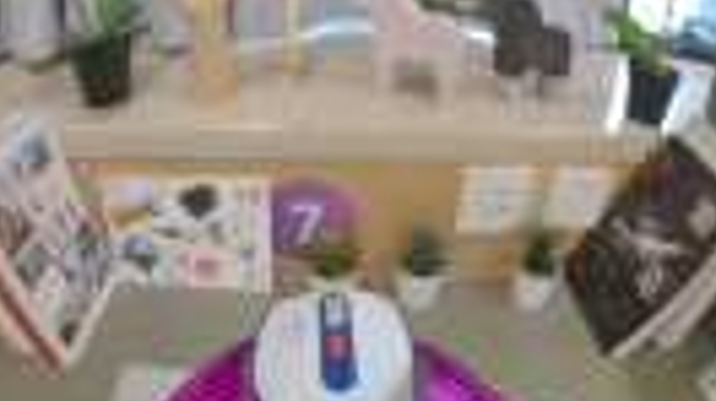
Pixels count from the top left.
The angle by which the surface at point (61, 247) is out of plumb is 14 deg.
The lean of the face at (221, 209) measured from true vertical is 9 deg.
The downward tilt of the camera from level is 33 deg.
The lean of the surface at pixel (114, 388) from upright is 90 deg.
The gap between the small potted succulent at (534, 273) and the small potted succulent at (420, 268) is 94 millimetres.
